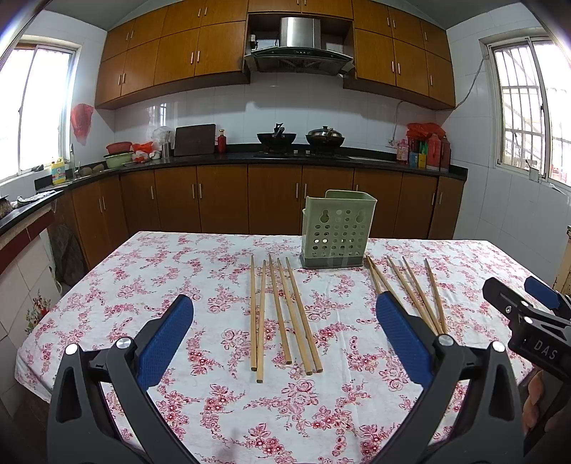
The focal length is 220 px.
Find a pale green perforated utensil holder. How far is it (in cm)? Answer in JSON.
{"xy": [337, 230], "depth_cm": 38.9}
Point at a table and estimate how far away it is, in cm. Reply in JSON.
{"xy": [150, 285], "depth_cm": 32.7}
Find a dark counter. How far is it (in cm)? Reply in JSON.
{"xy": [285, 157], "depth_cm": 145.5}
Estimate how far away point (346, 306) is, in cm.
31.2
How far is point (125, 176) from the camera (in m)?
1.40
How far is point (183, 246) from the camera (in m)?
0.47
